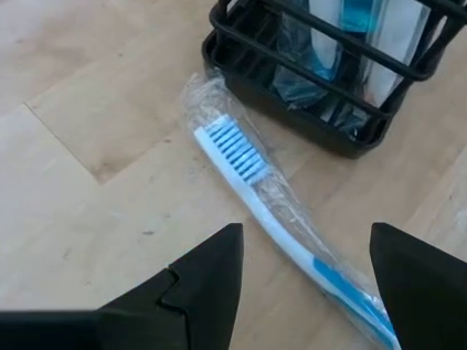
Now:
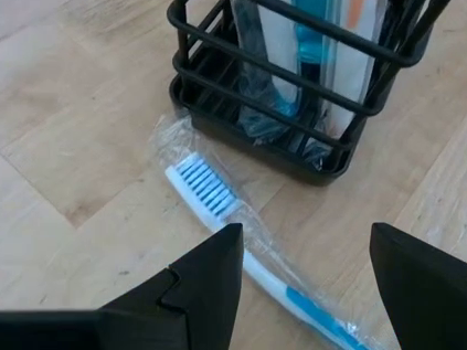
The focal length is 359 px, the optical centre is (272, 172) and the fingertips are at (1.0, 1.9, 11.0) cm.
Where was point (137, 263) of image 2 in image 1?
[162, 223]
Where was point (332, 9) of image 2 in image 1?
out of view
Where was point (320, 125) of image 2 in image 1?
[359, 92]
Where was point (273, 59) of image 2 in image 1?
[316, 13]
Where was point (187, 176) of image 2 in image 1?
[216, 138]
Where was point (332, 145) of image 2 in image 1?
[372, 113]
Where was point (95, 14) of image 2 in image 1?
out of view
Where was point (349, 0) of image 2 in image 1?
out of view
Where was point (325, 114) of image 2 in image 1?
[365, 80]
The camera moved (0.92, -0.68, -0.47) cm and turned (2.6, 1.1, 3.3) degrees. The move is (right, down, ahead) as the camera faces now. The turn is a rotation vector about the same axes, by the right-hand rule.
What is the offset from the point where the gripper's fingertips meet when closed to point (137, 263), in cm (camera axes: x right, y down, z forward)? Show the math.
Match in image 1: (162, 223)
Lens distortion: small
Corrected for the turn = (162, 223) rotated by (-2.6, -1.1, -3.3) degrees = (157, 247)
Disparity in x = 157 − 137 = 20 px
Pixels from centre = 157 − 272 = -115 px
Depth = (focal length × move right − pixels from centre × move ahead) ÷ disparity = (359 × 0.92 − (-115) × (-0.47)) ÷ 20 = (330.28 − 54.05) ÷ 20 = 276.23 ÷ 20 = 13.8 cm
Right of the camera = (x − centre x) × depth ÷ focal length = (137 − 272) × 13.8 ÷ 359 = -5.2 cm
Down from the camera = (y − centre y) × depth ÷ focal length = (263 − 172) × 13.8 ÷ 359 = 3.5 cm
From the fingertips = (right, down, depth) − fingertips = (-5.2, 3.5, 13.8) − (1.0, 1.9, 11.0) = (-6.2, 1.6, 2.8) cm
Between the fingers? no
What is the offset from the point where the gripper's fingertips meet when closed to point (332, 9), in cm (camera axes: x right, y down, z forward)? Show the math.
Match in image 1: out of view, so can't triangulate
Depth by eye ≈ 10.4 cm
Right of the camera = (x − centre x) × depth ÷ focal length = (332 − 272) × 10.4 ÷ 359 = 1.7 cm
Down from the camera = (y − centre y) × depth ÷ focal length = (9 − 172) × 10.4 ÷ 359 = -4.7 cm
From the fingertips = (right, down, depth) − fingertips = (1.7, -4.7, 10.4) − (1.0, 1.9, 11.0) = (0.7, -6.6, -0.6) cm
Between the fingers? no
